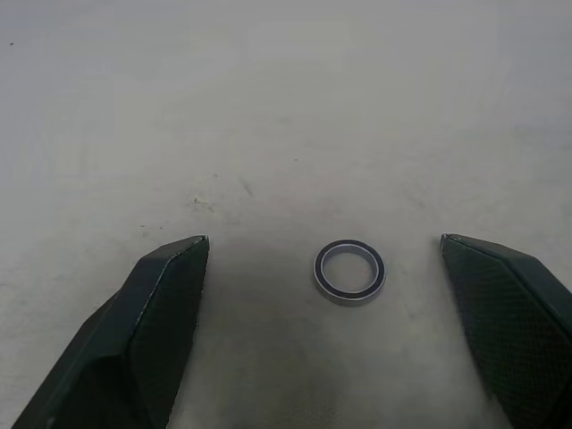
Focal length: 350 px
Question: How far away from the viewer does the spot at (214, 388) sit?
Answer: around 8.3 centimetres

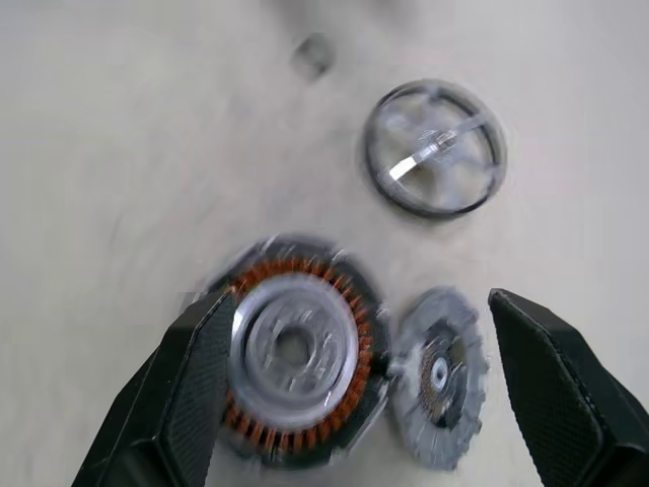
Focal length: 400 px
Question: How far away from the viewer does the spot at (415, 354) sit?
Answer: around 17.7 centimetres

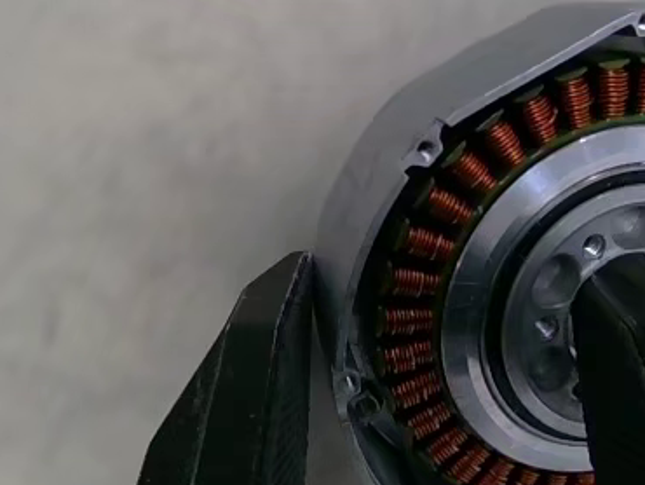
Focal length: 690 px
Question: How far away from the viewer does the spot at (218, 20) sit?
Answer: around 11.6 centimetres

